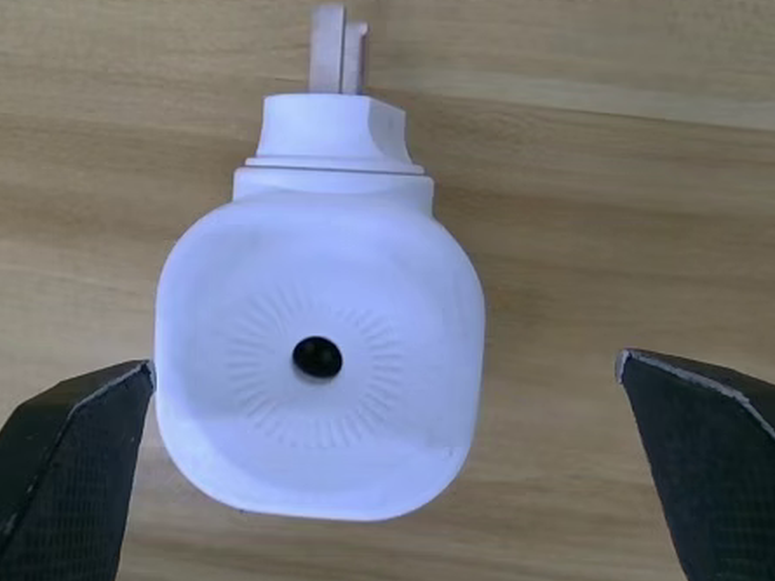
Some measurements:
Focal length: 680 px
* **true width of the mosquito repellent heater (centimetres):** 4.6
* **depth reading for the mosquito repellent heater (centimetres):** 10.0
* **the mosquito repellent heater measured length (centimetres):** 8.9
